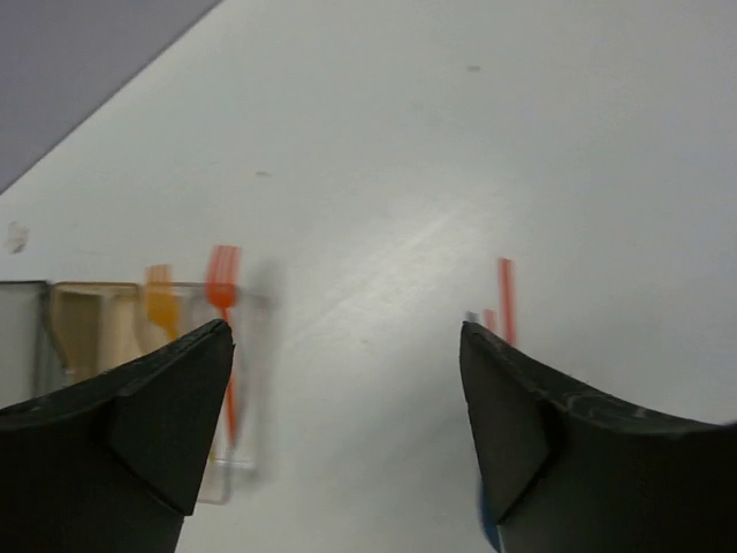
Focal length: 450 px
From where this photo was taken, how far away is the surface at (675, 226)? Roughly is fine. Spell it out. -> thirty-five centimetres
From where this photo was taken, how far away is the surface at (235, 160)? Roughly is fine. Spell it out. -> forty-two centimetres
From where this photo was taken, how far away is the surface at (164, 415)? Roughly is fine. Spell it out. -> ten centimetres
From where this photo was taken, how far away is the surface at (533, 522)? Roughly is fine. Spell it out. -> eight centimetres
